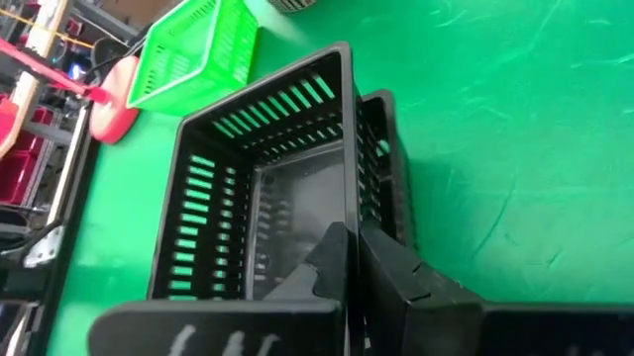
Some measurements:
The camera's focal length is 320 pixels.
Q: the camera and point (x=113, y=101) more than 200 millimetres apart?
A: yes
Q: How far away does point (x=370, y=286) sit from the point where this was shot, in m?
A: 0.082 metres
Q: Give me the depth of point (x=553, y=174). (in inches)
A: 6.2 inches
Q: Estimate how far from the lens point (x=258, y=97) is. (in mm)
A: 163 millimetres
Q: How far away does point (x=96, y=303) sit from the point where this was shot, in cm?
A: 39.5 centimetres
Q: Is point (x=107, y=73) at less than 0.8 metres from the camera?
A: yes
